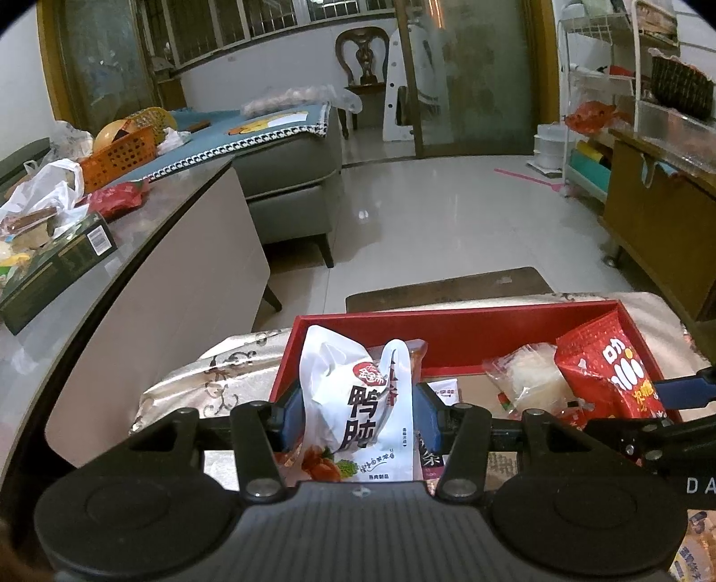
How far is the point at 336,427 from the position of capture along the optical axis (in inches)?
5.46

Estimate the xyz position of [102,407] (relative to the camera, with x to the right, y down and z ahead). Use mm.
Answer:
(-243, 90, 233)

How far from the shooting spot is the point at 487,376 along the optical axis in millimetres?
272

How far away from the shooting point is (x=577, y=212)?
0.996 m

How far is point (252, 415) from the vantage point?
0.313 ft

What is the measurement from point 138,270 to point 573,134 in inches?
53.44

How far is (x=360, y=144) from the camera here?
1.991 metres

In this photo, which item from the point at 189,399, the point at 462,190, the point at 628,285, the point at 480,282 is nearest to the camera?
the point at 189,399

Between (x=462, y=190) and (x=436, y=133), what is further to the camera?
(x=436, y=133)

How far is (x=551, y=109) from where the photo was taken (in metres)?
1.228

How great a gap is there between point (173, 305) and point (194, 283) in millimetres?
65

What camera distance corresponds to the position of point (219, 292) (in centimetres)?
50.8

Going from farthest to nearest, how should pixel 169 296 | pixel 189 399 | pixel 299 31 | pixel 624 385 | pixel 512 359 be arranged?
pixel 299 31, pixel 169 296, pixel 189 399, pixel 512 359, pixel 624 385

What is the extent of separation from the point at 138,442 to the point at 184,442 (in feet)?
0.048

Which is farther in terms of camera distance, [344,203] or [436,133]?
[436,133]

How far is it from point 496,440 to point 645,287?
37.23 inches

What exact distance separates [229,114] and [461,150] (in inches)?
47.13

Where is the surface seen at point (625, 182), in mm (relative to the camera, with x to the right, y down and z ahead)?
(636, -308, 566)

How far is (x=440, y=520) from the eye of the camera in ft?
0.164

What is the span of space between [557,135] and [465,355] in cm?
144.1

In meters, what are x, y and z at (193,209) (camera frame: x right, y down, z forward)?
(-0.250, -0.151, 0.436)

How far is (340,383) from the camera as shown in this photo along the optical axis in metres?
0.143
